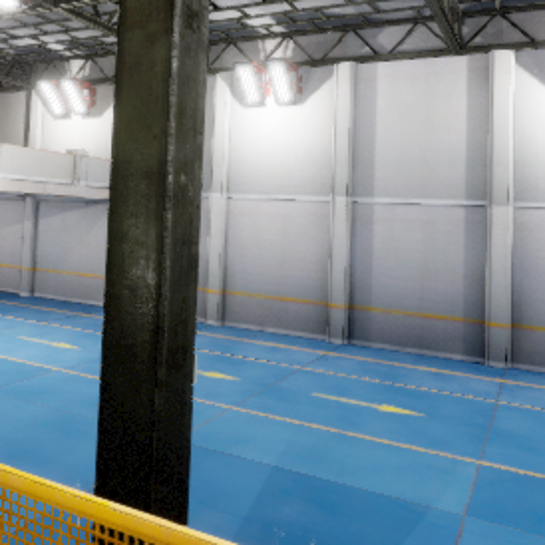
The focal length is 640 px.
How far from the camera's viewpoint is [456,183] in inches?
703

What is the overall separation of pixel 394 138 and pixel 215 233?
6.05 m

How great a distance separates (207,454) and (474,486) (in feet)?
11.8

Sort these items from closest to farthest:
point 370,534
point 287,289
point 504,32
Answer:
point 370,534, point 504,32, point 287,289

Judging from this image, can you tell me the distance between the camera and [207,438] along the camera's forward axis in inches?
409

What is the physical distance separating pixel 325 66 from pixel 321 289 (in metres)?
6.55

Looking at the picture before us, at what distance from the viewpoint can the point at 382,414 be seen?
12.6 metres

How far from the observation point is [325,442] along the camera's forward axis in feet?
35.5

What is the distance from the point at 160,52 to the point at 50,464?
690 centimetres

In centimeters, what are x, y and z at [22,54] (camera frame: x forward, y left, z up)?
(2172, 930, 813)

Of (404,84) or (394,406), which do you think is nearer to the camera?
(394,406)

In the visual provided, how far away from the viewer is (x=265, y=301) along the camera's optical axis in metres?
20.0

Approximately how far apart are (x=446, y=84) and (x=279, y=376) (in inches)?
359

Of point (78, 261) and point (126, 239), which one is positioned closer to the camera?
point (126, 239)

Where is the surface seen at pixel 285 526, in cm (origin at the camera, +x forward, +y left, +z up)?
(790, -6, -279)

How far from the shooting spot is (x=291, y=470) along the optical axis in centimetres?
953

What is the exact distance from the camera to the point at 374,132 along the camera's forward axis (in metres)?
18.4

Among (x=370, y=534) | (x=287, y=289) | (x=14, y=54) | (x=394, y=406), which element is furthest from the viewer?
(x=14, y=54)

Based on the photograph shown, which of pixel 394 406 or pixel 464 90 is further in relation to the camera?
pixel 464 90

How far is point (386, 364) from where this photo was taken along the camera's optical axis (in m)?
16.8

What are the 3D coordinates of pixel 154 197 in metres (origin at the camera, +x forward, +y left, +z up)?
(3.58, 0.69, 0.43)

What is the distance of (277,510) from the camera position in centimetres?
826

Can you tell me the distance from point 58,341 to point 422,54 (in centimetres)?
1249
